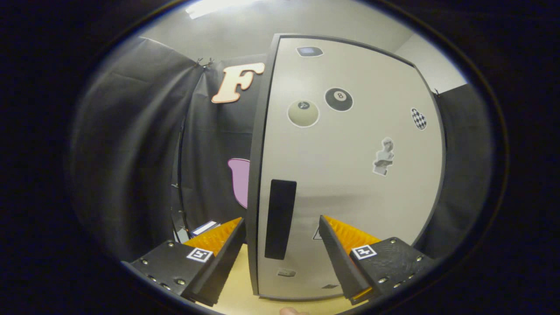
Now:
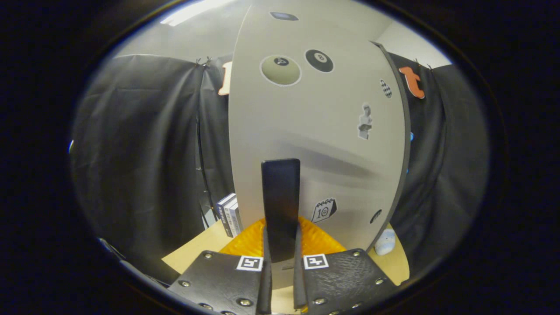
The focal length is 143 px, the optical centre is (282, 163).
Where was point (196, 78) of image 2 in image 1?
[192, 79]
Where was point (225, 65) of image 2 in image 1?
[226, 70]
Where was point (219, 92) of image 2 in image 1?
[213, 100]
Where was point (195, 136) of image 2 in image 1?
[177, 146]
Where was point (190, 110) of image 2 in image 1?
[176, 114]
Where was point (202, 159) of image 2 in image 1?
[180, 172]
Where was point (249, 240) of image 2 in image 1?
moved
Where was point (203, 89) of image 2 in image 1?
[196, 94]
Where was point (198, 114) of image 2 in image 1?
[184, 122]
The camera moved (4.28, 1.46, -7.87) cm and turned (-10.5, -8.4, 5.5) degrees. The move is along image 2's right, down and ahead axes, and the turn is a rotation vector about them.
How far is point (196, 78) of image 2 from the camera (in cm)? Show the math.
In image 1: (192, 79)
Lens distortion: too large to triangulate
Estimated depth ≈ 65.5 cm
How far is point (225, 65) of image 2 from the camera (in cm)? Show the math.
In image 1: (226, 70)
Lens distortion: too large to triangulate
Estimated depth ≈ 64.3 cm
